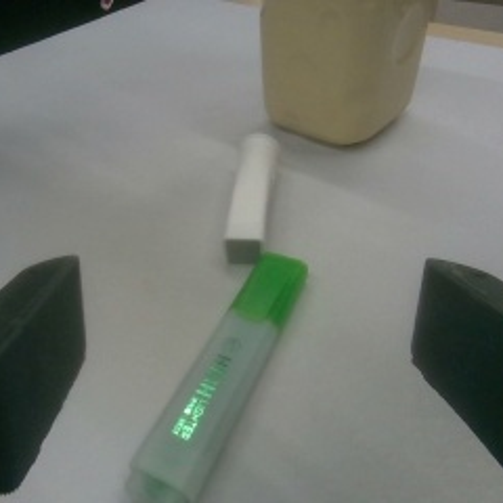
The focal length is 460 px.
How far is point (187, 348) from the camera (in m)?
0.200
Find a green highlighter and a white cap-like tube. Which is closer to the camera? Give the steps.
Green highlighter: at (181, 447), depth ≈ 15.2 cm
White cap-like tube: at (252, 193), depth ≈ 24.1 cm
Compare the depths: 15.2 < 24.1
Answer: green highlighter
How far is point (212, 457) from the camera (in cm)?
15.4
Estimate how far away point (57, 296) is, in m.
0.083
